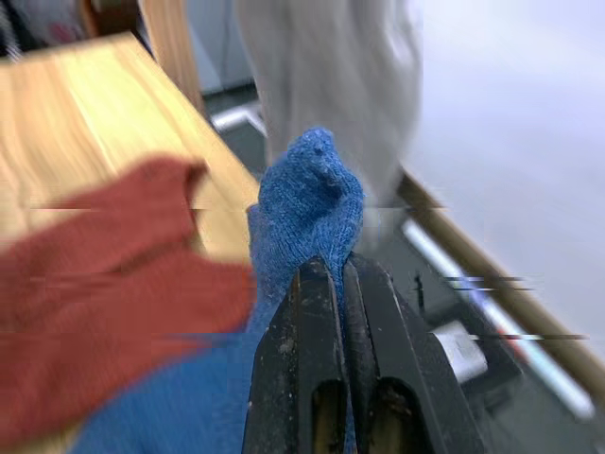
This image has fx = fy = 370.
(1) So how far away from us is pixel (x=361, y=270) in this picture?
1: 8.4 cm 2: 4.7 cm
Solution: 1
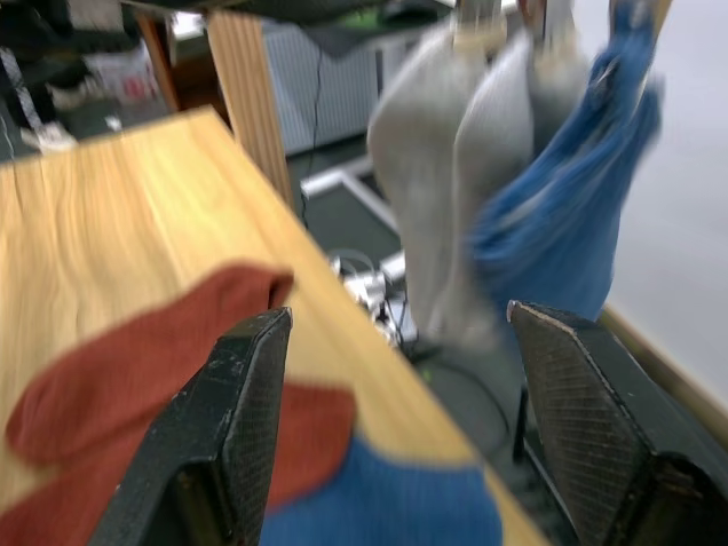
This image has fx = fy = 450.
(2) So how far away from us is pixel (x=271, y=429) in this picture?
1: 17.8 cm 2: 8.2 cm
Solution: 2
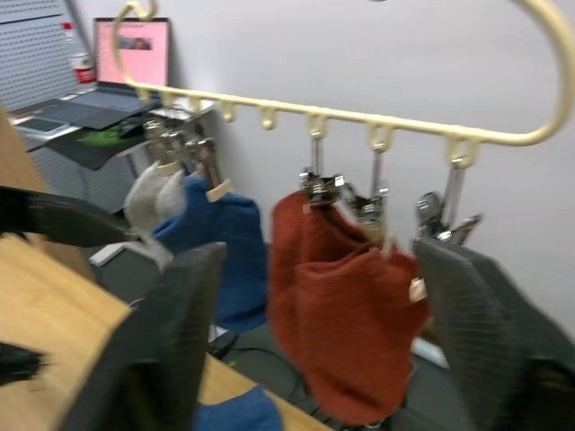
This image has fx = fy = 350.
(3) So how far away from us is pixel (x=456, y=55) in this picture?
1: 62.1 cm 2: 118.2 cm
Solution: 1
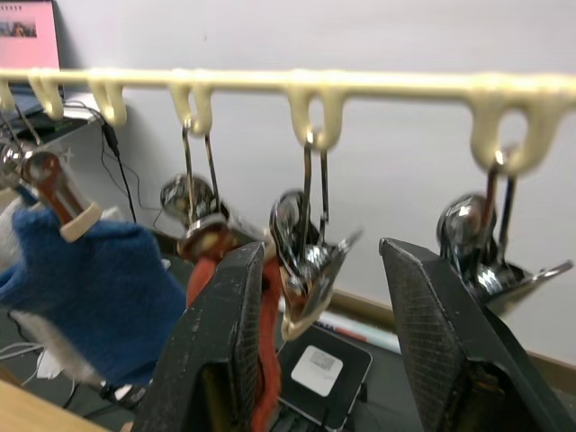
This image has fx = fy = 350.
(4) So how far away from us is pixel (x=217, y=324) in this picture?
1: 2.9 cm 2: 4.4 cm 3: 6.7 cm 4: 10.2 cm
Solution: 3
